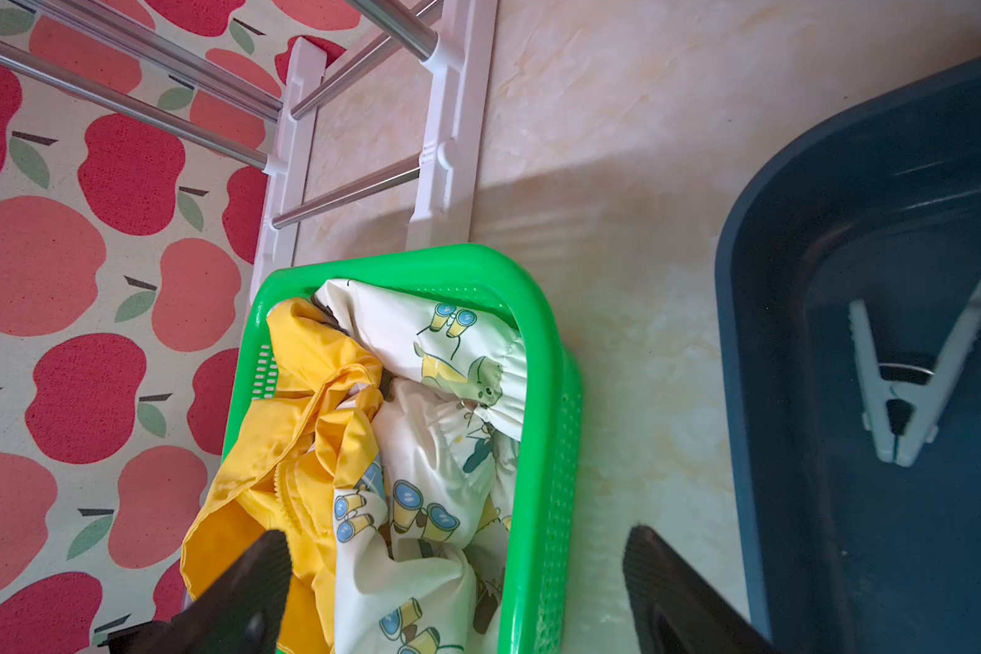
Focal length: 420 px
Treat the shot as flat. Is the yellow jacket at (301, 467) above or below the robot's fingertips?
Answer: Above.
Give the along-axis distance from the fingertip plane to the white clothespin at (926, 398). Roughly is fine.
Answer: 6cm.
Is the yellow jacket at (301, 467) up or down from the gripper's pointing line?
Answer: Down.
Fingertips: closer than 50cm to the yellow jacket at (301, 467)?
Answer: Yes.
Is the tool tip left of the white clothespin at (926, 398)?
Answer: Yes.
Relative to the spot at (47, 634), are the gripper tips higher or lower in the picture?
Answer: Higher.
